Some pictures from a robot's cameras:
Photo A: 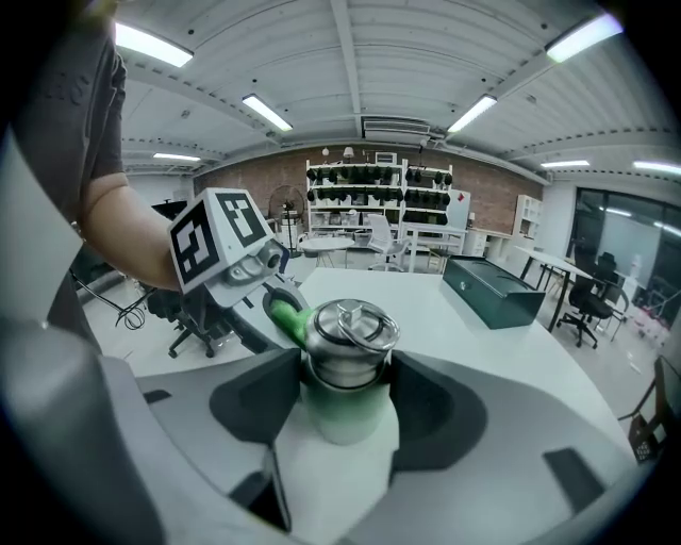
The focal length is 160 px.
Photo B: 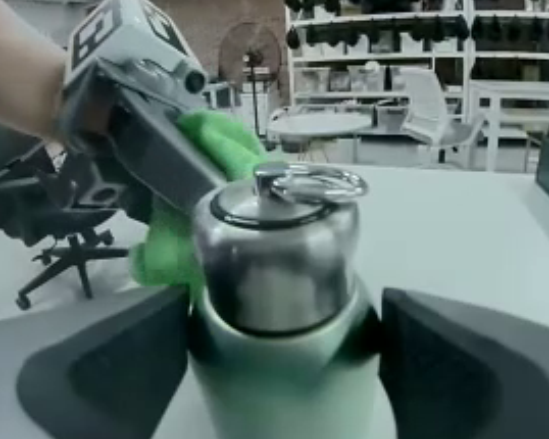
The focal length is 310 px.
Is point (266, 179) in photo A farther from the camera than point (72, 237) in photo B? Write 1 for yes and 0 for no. 1
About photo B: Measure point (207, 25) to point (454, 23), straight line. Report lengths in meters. 3.56
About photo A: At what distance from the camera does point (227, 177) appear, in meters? 3.87
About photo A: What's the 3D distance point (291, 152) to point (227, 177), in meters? 2.27
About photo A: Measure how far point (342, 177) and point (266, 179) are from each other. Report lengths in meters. 2.31
